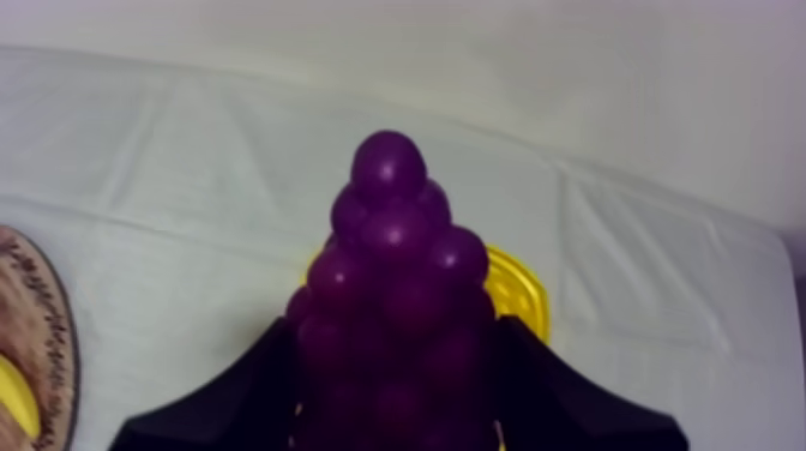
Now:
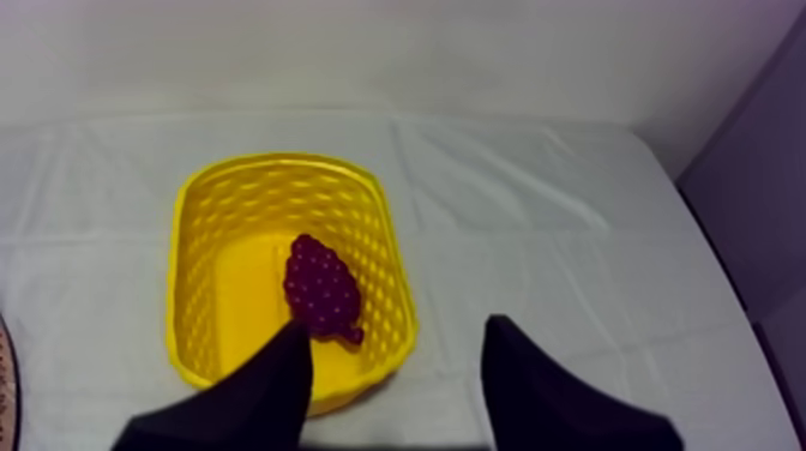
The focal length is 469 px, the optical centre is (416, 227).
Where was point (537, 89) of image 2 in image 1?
[714, 176]
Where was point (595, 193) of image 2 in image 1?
[730, 308]
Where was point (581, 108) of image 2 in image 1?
[744, 203]
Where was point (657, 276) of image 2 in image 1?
[753, 414]
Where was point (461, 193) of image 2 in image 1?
[609, 282]
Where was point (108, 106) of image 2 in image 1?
[232, 64]
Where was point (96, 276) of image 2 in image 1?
[187, 287]
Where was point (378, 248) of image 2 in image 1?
hidden
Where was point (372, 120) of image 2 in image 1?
[538, 162]
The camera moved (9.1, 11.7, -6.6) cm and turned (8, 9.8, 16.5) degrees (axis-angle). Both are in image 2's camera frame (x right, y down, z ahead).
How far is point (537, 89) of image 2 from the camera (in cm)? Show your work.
Same point in image 1: (714, 176)
Lens distortion: too large to triangulate
Depth by eye: about 64.4 cm
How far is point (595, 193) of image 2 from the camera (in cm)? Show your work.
Same point in image 1: (730, 308)
Lens distortion: too large to triangulate
Depth by eye: about 61.9 cm
